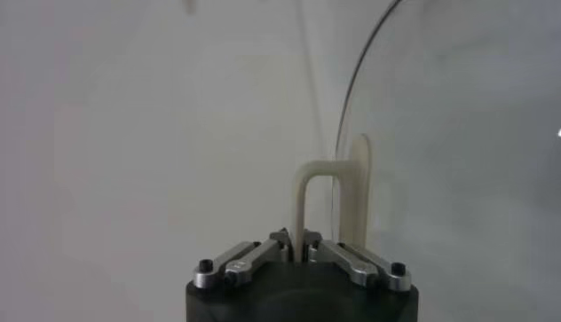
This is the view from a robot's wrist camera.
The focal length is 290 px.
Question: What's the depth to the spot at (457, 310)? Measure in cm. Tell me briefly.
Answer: It's roughly 26.7 centimeters from the lens.

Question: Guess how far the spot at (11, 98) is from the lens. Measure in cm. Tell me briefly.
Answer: Roughly 49.1 centimeters.

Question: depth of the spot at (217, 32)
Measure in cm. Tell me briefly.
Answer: 53.0 centimeters.

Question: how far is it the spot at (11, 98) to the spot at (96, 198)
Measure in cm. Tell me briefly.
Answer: Roughly 21.3 centimeters.

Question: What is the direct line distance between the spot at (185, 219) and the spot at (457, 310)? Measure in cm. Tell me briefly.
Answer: About 43.9 centimeters apart.

